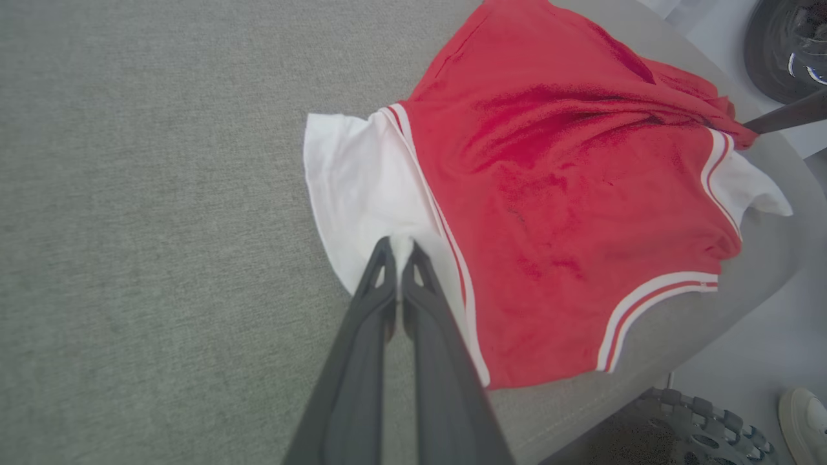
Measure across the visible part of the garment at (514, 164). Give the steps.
Actual size ≈ 23.1 cm
Edges: (434, 60), (634, 319)
Size in pixels = √((634 − 434)² + (319 − 60)²) = 327 px
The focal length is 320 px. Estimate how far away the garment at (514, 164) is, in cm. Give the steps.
Distance from the camera = focal length × actual size ÷ size in pixels = 320 × 23.1 ÷ 327 = 22.6 cm
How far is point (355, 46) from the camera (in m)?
0.239
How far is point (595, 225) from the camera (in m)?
0.215
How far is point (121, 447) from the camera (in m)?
0.118
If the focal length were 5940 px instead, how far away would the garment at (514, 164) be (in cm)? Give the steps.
Distance from the camera = focal length × actual size ÷ size in pixels = 5940 × 23.1 ÷ 327 = 419.6 cm
